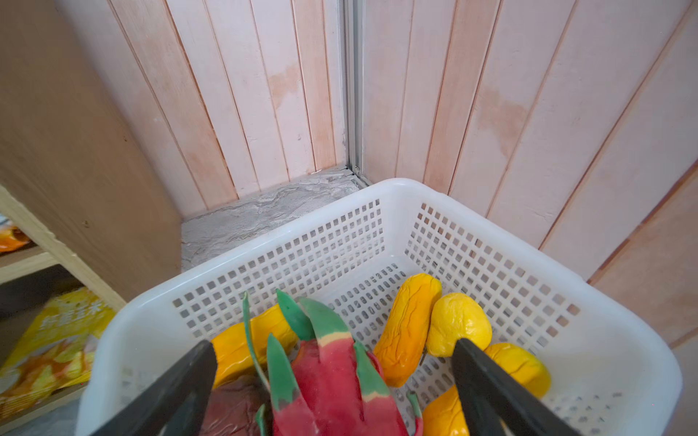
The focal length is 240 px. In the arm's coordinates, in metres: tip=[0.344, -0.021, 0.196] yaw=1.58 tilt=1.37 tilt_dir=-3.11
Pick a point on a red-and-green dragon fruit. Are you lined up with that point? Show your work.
Red-and-green dragon fruit: at (332, 380)
Where the gripper would land if it went straight down: (346, 423)
Error right in the picture ≈ -0.009 m
Error up in the picture ≈ 0.022 m
Picture right, in the arm's axes = (cos(yaw), sin(yaw)) = (cos(1.58), sin(1.58)) = (-0.009, 1.000)
Picture up, in the arm's axes = (-sin(yaw), cos(yaw)) = (-1.000, -0.009)
Move = error right * picture right + error up * picture up = -0.009 * (-0.009, 1.000) + 0.022 * (-1.000, -0.009) = (-0.022, -0.009) m
New position = tip + move = (0.344, -0.021) + (-0.022, -0.009) = (0.322, -0.030) m
Distance to move = sqrt((-0.022)^2 + (-0.009)^2) = 0.024 m
Lined up (within 0.02 m)? 0.024 >= 0.02, so no
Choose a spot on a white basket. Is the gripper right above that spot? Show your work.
White basket: at (377, 189)
Where the gripper would land if it went straight down: (346, 423)
Error right in the picture ≈ 0.053 m
Error up in the picture ≈ 0.220 m
Picture right, in the arm's axes = (cos(yaw), sin(yaw)) = (cos(1.58), sin(1.58)) = (-0.009, 1.000)
Picture up, in the arm's axes = (-sin(yaw), cos(yaw)) = (-1.000, -0.009)
Move = error right * picture right + error up * picture up = 0.053 * (-0.009, 1.000) + 0.220 * (-1.000, -0.009) = (-0.220, 0.051) m
New position = tip + move = (0.344, -0.021) + (-0.220, 0.051) = (0.124, 0.030) m
Distance to move = sqrt((-0.220)^2 + 0.051^2) = 0.226 m
Lined up (within 0.02 m)? 0.226 >= 0.02, so no
